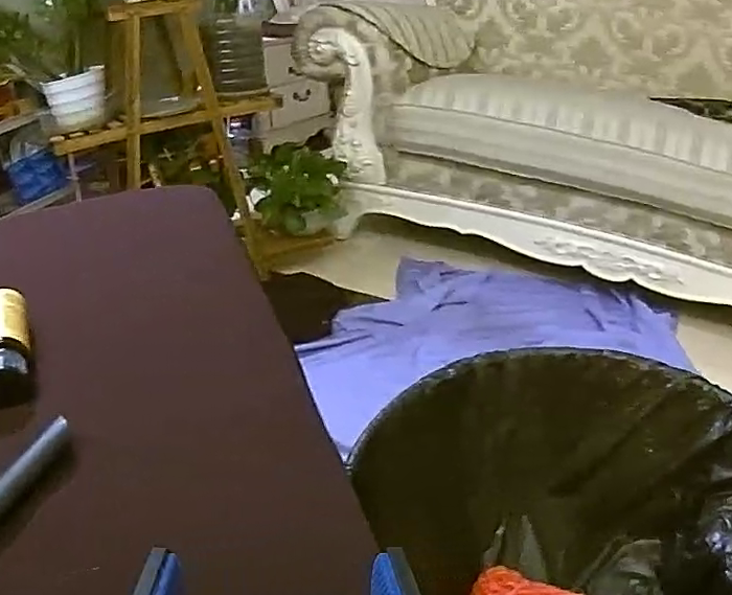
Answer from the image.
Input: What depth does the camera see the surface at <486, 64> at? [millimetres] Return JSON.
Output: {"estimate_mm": 2073}
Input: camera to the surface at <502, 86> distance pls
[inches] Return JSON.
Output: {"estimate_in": 63.2}
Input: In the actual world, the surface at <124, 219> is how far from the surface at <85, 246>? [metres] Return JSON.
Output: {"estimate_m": 0.044}
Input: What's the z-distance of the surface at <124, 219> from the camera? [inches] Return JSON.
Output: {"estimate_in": 15.9}
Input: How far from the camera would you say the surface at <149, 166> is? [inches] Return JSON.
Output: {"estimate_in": 58.5}
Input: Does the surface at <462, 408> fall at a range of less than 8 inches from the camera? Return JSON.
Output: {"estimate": false}
